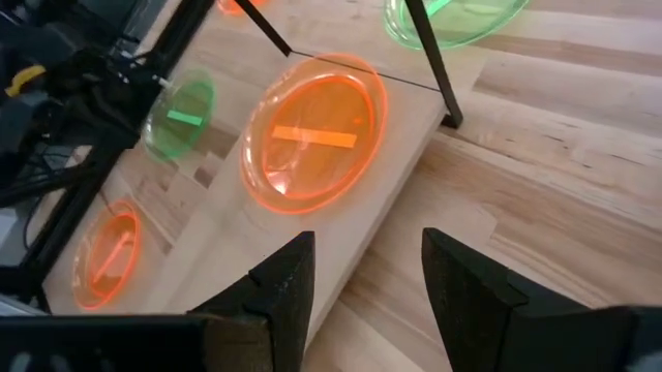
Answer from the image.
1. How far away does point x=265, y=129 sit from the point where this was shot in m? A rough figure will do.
0.35m
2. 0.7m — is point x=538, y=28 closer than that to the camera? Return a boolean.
true
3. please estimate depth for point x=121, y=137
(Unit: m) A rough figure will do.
0.40m
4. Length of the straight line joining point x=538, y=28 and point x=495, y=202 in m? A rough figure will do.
0.16m
